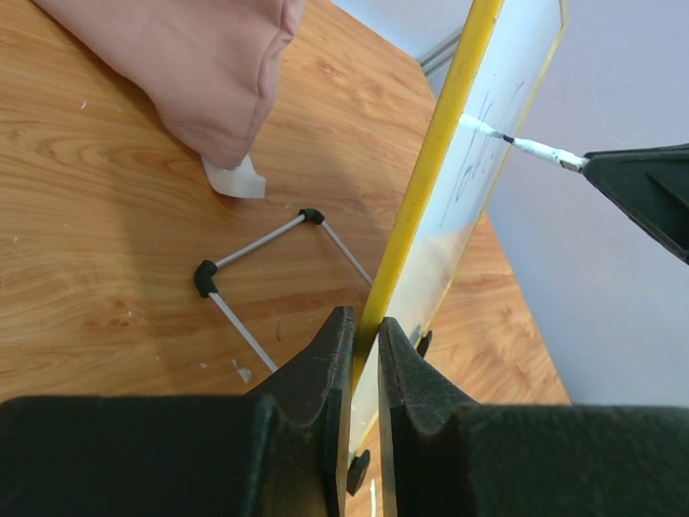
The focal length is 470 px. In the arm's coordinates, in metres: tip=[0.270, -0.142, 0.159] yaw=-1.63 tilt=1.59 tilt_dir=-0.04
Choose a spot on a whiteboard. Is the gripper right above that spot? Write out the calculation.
Whiteboard: pixel (453, 154)
Where the gripper would land: (365, 322)
Gap right in the picture ≈ -0.022 m (as if seen from straight overhead; perspective puts the point's pixel right of the landing spot)
Gap up in the picture ≈ 0.018 m
Picture right, in the arm's axes = (cos(yaw), sin(yaw)) = (cos(-1.63), sin(-1.63)) = (-0.059, -0.998)
Picture up, in the arm's axes = (-sin(yaw), cos(yaw)) = (0.998, -0.059)
Move = gap right × picture right + gap up × picture up = -0.022 × (-0.059, -0.998) + 0.018 × (0.998, -0.059) = (0.019, 0.021) m
Target = tip + move = (0.270, -0.142) + (0.019, 0.021) = (0.289, -0.121) m
Distance to move = √(0.019² + 0.021²) = 0.028 m
Lined up (within 0.02 m)? 0.028 ≥ 0.02, so no
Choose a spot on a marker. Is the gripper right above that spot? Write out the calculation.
Marker: pixel (573, 162)
Where the gripper would land: (365, 322)
Gap right in the picture ≈ 0.119 m
Gap up in the picture ≈ 0.152 m
Picture right, in the arm's axes = (cos(yaw), sin(yaw)) = (cos(-1.63), sin(-1.63)) = (-0.059, -0.998)
Picture up, in the arm's axes = (-sin(yaw), cos(yaw)) = (0.998, -0.059)
Move = gap right × picture right + gap up × picture up = 0.119 × (-0.059, -0.998) + 0.152 × (0.998, -0.059) = (0.145, -0.128) m
Target = tip + move = (0.270, -0.142) + (0.145, -0.128) = (0.415, -0.270) m
Distance to move = √(0.145² + (-0.128)²) = 0.193 m
Lined up (within 0.02 m)? 0.193 ≥ 0.02, so no
